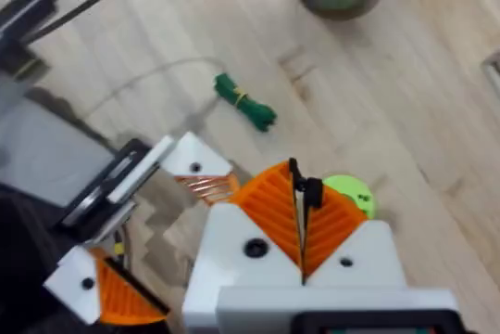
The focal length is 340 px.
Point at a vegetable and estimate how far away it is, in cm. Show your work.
Location: (243, 100)
Edges: (215, 75), (272, 125)
Apparent size = √((272 - 215)² + (125 - 75)²) = 76 px
Physical size ≈ 10.2 cm
Depth = focal length · physical size / apparent size = 340 · 10.2 / 76 = 45.6 cm
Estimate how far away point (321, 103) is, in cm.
48.8
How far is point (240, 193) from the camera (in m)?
0.171
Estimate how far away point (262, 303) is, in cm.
10.3
